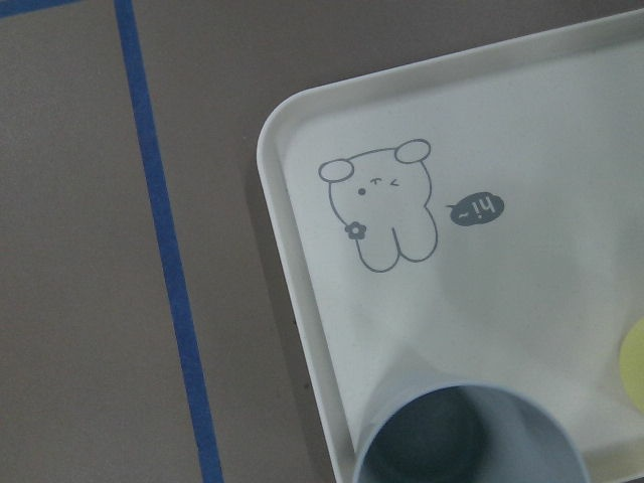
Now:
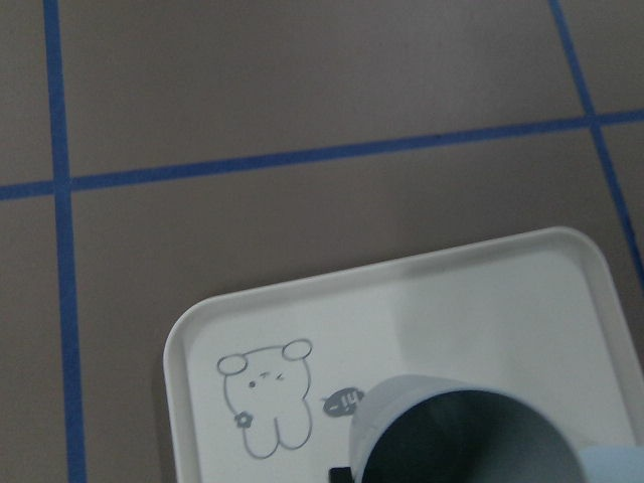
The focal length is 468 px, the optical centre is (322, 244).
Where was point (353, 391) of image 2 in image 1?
[486, 197]
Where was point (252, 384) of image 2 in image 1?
[361, 192]
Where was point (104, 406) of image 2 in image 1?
[196, 222]
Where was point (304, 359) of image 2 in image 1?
[422, 162]
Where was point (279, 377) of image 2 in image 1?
[393, 183]
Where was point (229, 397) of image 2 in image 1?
[337, 207]
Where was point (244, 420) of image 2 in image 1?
[355, 231]
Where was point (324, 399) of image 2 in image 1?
[450, 207]
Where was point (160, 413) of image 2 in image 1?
[259, 227]
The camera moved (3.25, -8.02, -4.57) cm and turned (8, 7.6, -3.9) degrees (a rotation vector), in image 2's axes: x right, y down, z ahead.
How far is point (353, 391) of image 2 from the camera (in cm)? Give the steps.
Same point in image 1: (486, 197)
Lens distortion: small
With the camera's turn undone = (486, 197) rotated by (-8, -7.6, 3.9) degrees = (419, 272)
Shift in y = 272 - 391 = -119 px
Pixels from centre = 272 - 244 = 28 px
Depth = (focal length * move down - pixels from centre * move ahead) / shift = (468 * (-8.02) - 28 * (-4.57)) / (-119) = (-3753.36 - (-127.96)) / (-119) = -3625.4 / (-119) = 30.5 cm
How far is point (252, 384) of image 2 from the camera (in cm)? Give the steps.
Same point in image 1: (361, 192)
Lens distortion: small
With the camera's turn undone = (361, 192) rotated by (-8, -7.6, 3.9) degrees = (300, 258)
Shift in y = 258 - 384 = -126 px
Pixels from centre = 258 - 244 = 14 px
Depth = (focal length * move down - pixels from centre * move ahead) / shift = (468 * (-8.02) - 14 * (-4.57)) / (-126) = (-3753.36 - (-63.98)) / (-126) = -3689.38 / (-126) = 29.3 cm
